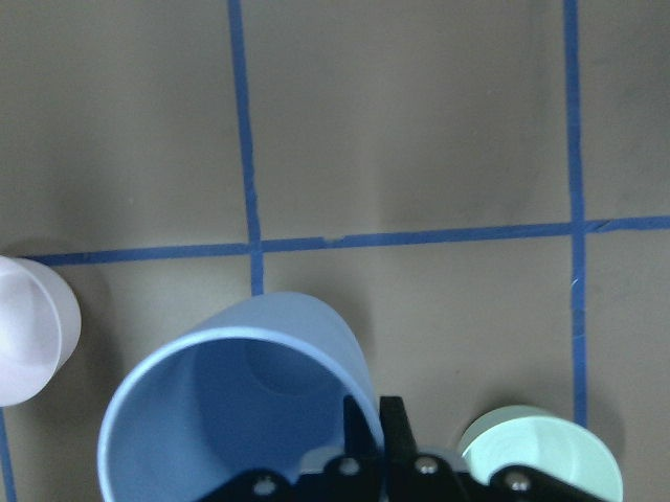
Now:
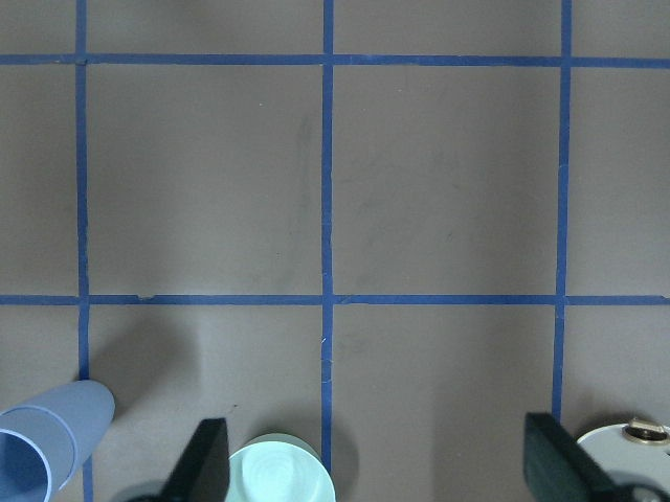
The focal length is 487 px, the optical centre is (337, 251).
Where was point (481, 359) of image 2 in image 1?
out of view
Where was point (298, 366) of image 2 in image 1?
[539, 318]
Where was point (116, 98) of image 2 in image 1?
out of view
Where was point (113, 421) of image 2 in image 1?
hidden
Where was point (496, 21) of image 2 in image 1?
out of view
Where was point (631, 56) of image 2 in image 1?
out of view
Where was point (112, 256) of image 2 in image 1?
[289, 187]
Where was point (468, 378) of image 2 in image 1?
out of view
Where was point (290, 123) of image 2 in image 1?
out of view
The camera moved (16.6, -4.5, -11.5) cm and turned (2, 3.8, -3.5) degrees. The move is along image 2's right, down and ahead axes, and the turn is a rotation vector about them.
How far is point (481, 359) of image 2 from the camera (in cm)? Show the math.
Same point in image 1: out of view, so can't triangulate
Depth by eye ~ 49.8 cm
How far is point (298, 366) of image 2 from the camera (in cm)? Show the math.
Same point in image 1: (539, 318)
Lens distortion: small
Without the rotation = (539, 318) rotated by (-2, -3.8, 3.5) degrees = (498, 345)
Parallax in x = 498 - 298 = 200 px
Pixels from centre = 498 - 337 = 161 px
Depth = (focal length * move right - pixels from centre * move ahead) / parallax = (487 * 16.6 - 161 * (-11.5)) / 200 = (8084.2 - (-1851.5)) / 200 = 9935.7 / 200 = 49.7 cm
